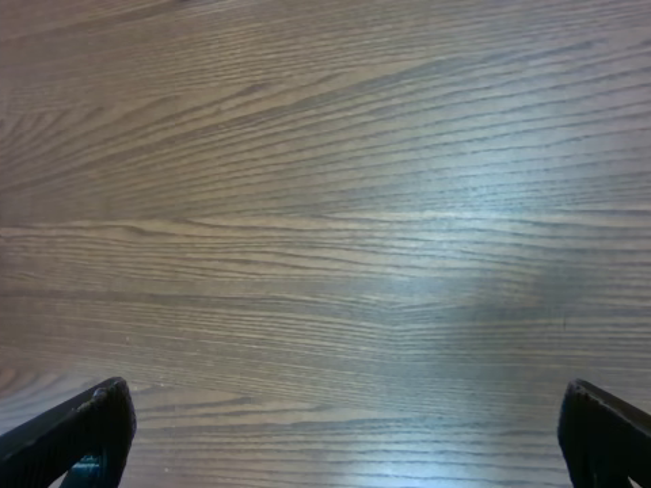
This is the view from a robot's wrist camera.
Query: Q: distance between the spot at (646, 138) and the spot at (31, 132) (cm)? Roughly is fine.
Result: about 59cm
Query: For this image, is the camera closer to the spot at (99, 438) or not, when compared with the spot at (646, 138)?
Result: yes
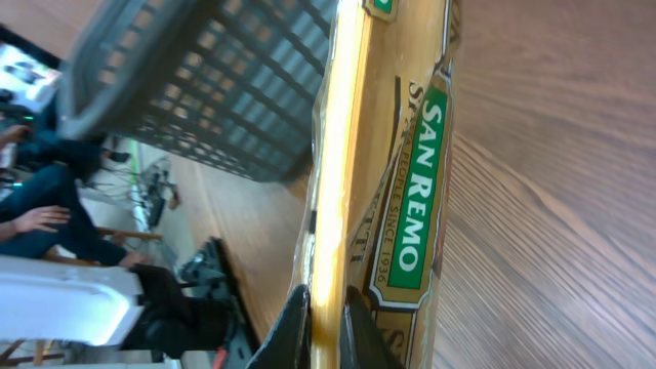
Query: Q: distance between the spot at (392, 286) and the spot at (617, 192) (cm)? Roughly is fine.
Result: about 29cm
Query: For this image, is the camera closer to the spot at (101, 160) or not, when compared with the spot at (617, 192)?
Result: no
